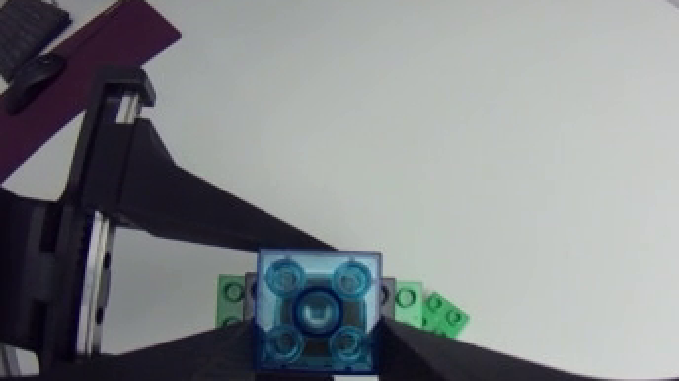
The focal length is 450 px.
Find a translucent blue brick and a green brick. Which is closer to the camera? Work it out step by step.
Translucent blue brick: at (314, 316), depth ≈ 10.7 cm
Green brick: at (447, 320), depth ≈ 28.1 cm
Comparison: 10.7 < 28.1
Answer: translucent blue brick
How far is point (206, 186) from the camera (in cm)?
13.9
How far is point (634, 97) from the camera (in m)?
0.36
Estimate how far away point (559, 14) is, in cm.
43.4
